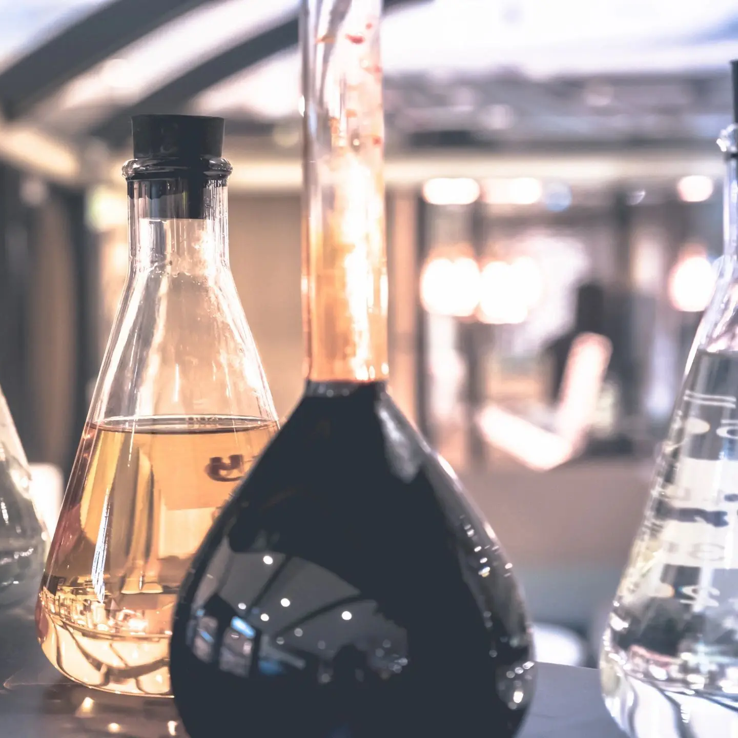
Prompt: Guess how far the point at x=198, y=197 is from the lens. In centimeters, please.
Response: ~57.4 centimetres

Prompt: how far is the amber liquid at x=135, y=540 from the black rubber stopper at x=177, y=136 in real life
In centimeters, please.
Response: ~13.5 centimetres

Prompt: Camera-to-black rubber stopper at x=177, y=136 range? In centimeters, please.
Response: ~55.3 centimetres

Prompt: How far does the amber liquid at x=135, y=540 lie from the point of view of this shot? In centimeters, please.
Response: ~56.0 centimetres

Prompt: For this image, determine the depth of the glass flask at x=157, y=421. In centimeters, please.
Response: ~58.0 centimetres

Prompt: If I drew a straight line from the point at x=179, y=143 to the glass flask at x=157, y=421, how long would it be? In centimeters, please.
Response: ~9.6 centimetres

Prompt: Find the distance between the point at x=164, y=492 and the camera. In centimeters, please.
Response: ~56.3 centimetres

